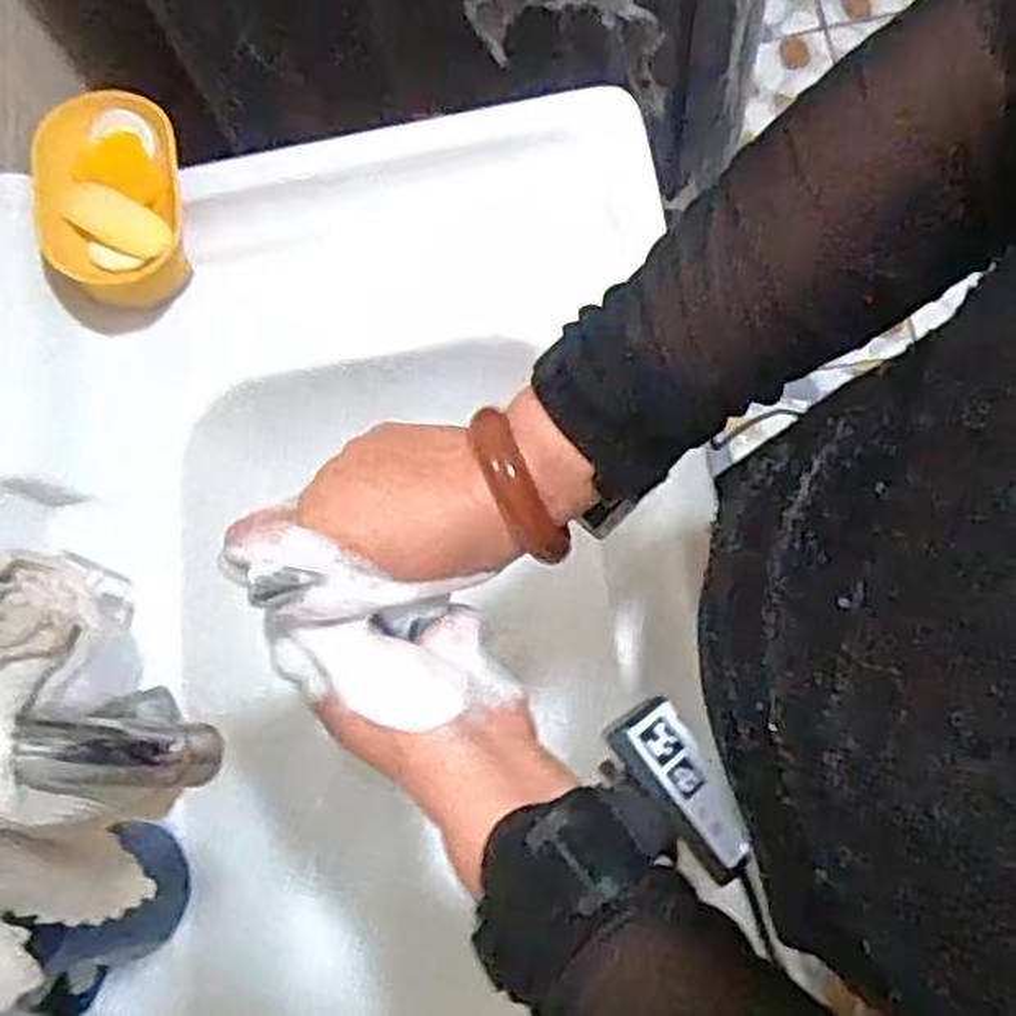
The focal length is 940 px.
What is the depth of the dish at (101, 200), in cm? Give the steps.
Edges: (110, 90), (110, 308)
Physical size ≈ 14.8 cm
Size in pixels = 308 − 90 = 218 px
Depth = focal length × physical size / size in pixels = 940 × 14.8 / 218 = 63.8 cm
